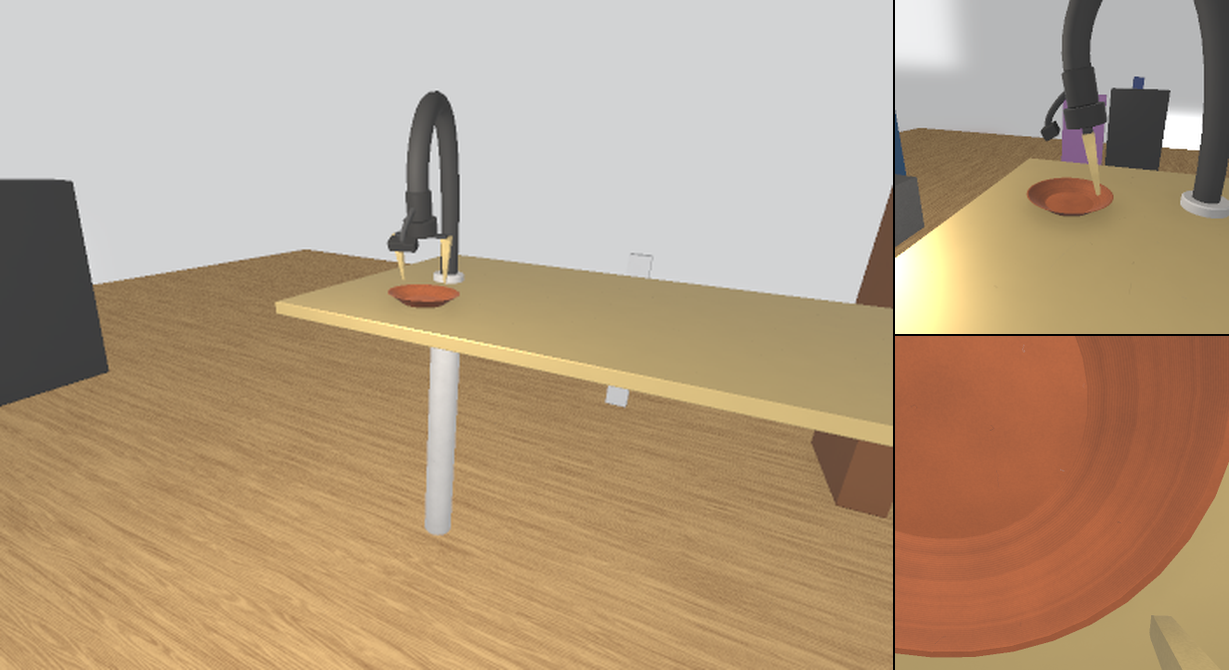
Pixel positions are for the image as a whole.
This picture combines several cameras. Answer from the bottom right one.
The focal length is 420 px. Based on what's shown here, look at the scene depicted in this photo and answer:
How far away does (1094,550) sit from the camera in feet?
0.457

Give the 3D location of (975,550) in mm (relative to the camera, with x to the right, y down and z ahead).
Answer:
(-31, 17, 150)

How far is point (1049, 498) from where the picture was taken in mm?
142

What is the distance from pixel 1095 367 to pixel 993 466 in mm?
44

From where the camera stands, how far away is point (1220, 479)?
0.117 meters

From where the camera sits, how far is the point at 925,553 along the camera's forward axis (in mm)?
149

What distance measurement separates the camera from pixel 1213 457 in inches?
4.50

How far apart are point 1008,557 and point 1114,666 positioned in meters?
0.080

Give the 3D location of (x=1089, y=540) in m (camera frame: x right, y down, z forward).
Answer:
(0.009, 0.012, 0.140)

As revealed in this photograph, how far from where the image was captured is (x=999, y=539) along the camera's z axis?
148 millimetres

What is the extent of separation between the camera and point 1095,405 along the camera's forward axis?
0.126m

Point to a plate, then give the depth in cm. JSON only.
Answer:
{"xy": [978, 479], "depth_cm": 13.8}

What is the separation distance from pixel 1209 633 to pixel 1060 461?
10.3 cm

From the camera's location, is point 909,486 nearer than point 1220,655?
Yes

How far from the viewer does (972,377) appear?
122mm

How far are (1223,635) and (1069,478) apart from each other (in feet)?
0.331
